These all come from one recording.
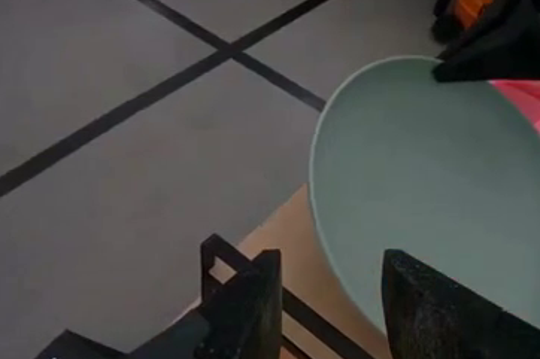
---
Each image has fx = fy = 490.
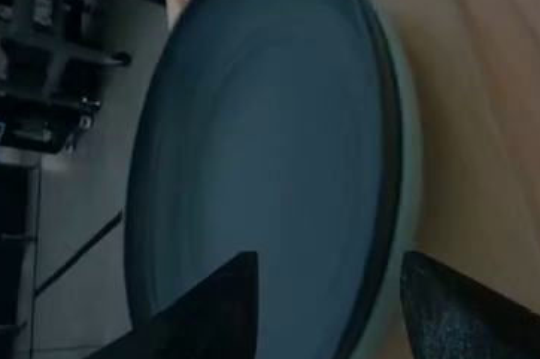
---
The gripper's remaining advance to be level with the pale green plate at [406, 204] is 0.019 metres.
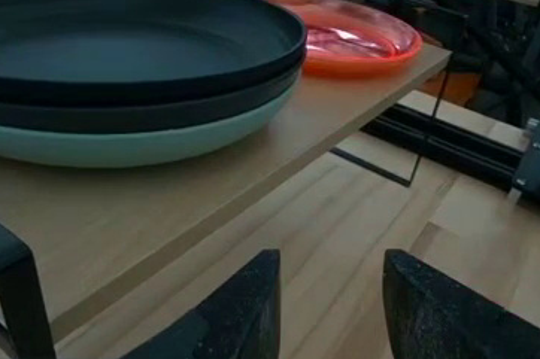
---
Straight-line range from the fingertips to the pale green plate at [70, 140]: 0.115 metres.
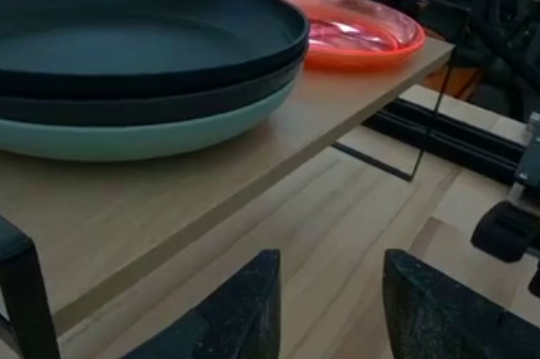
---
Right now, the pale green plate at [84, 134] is 0.112 metres from the gripper tips.
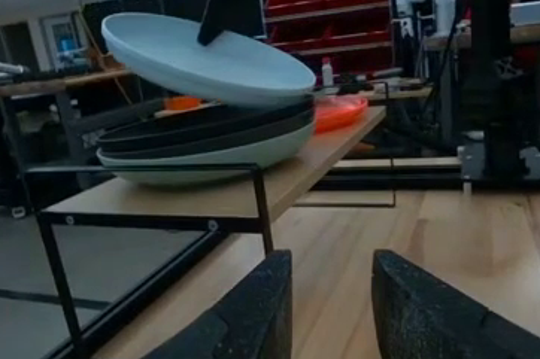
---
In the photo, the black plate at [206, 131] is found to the left of the gripper.
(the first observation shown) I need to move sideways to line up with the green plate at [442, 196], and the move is 0.092 metres right.
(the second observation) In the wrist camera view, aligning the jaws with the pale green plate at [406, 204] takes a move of 0.018 metres right and 0.010 metres up.
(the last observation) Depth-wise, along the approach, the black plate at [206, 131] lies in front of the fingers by 0.246 metres.
